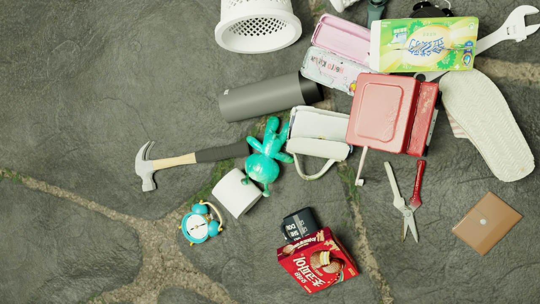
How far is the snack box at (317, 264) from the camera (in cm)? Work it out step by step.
Edge pixels: (289, 274), (345, 248)
True size ≈ 14.3 cm
Size in the image = sqrt((345 - 289)^2 + (274 - 248)^2) = 62 px
Focal length ≈ 390 px
Depth = focal length * true size / size in the image = 390 * 14.3 / 62 = 90.0 cm
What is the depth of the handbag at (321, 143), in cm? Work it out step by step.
Edge pixels: (309, 106), (309, 180)
True size ≈ 17.3 cm
Size in the image = 180 - 106 = 74 px
Depth = focal length * true size / size in the image = 390 * 17.3 / 74 = 91.2 cm
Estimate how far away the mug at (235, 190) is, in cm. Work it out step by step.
Edge pixels: (222, 177), (251, 207)
True size ≈ 10.4 cm
Size in the image = sqrt((251 - 222)^2 + (207 - 177)^2) = 42 px
Depth = focal length * true size / size in the image = 390 * 10.4 / 42 = 96.6 cm
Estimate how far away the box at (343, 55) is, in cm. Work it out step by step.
Edge pixels: (311, 46), (378, 72)
True size ≈ 16.0 cm
Size in the image = sqrt((378 - 311)^2 + (72 - 46)^2) = 72 px
Depth = focal length * true size / size in the image = 390 * 16.0 / 72 = 86.7 cm
